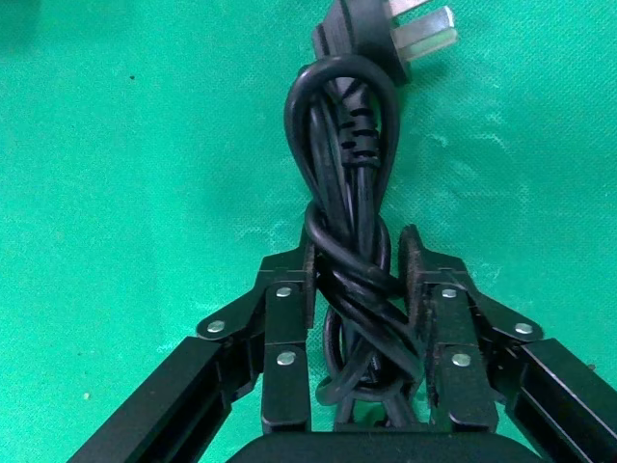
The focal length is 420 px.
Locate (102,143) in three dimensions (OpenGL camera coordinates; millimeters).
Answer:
(-89, 38, -187)

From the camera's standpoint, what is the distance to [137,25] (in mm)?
175

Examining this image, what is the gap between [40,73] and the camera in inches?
7.45

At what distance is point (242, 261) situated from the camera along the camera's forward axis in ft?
0.594

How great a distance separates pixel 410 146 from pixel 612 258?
85 millimetres

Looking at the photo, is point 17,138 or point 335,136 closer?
point 335,136

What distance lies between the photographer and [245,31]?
0.165m

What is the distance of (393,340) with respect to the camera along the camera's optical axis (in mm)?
142

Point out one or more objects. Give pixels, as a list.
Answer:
- silver-pronged plug (387, 30)

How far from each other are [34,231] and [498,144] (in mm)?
208

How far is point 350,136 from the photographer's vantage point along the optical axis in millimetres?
139

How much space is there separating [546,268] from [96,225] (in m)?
0.190

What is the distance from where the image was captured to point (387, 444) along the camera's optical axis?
0.230 feet

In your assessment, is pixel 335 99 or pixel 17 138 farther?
pixel 17 138

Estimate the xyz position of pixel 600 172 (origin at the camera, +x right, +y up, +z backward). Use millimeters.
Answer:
(104, 21, -142)

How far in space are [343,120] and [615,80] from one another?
9.5 centimetres

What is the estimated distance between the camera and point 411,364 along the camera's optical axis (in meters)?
0.142
